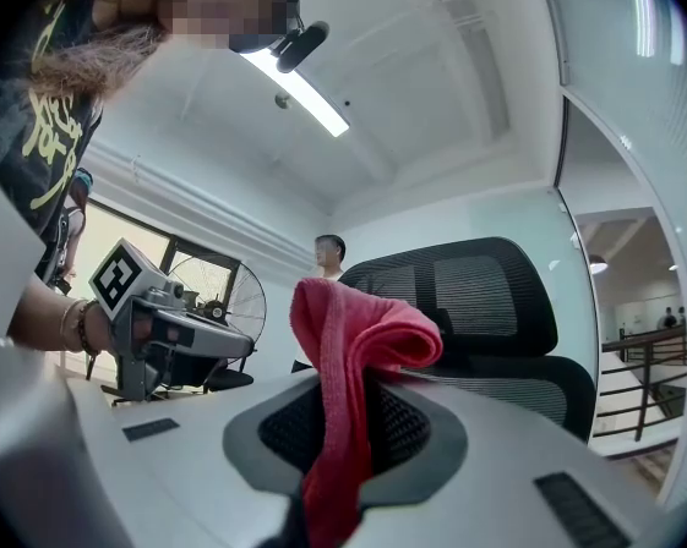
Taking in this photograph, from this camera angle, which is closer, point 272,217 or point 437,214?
point 437,214

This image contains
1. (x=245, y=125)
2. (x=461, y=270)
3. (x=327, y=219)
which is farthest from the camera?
(x=327, y=219)

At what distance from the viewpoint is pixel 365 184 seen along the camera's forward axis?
280.0 cm

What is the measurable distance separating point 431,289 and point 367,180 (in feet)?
9.449

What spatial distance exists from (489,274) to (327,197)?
10.742 feet

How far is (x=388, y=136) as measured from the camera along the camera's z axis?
2.044 metres

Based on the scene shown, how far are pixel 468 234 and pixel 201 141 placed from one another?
3.277 m

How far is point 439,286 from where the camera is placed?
269 mm

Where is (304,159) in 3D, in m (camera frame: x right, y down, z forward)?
(-0.584, -1.672, 2.440)

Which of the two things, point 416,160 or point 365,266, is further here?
point 416,160

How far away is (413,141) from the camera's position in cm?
204.6

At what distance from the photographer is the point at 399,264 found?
319 millimetres

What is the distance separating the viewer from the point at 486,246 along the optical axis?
0.702ft

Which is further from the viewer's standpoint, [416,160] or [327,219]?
[327,219]

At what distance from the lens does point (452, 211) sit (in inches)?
65.23

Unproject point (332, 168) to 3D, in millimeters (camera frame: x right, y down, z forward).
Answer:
(-176, -1590, 2562)

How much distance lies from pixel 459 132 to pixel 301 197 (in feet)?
8.140

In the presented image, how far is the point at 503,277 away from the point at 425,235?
177.4 centimetres

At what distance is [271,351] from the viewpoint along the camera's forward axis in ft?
7.932

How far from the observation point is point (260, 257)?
8.056ft

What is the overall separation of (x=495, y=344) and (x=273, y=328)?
2673 mm

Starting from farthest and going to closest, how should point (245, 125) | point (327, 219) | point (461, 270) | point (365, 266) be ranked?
point (327, 219) → point (245, 125) → point (365, 266) → point (461, 270)

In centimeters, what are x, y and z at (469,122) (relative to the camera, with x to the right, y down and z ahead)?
(151.4, -186.1, 159.1)
